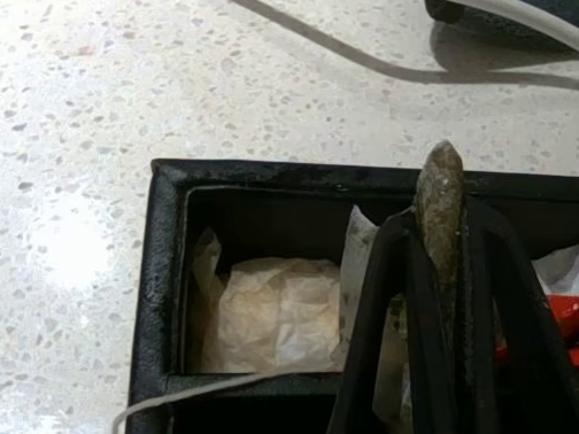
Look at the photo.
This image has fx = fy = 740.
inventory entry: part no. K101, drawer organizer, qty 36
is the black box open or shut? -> the black box is open at the top.
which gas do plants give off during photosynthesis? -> oxygen
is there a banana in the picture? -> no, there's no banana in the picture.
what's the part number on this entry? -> K101
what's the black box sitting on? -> the black box is sitting on a pale speckled surface.
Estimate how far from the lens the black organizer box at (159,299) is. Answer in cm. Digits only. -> 11.8
